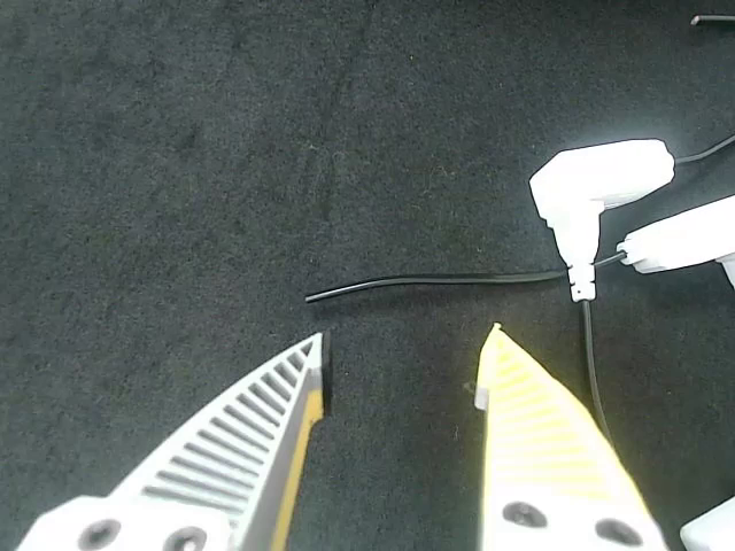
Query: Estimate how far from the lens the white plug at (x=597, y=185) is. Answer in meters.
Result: 0.202
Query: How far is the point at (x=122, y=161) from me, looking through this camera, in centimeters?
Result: 21.5
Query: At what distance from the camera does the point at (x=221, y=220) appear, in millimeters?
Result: 211
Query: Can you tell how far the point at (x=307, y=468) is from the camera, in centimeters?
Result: 18.7
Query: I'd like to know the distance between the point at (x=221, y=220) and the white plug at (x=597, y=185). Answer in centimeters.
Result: 14.8
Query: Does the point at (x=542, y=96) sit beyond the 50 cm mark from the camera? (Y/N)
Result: N
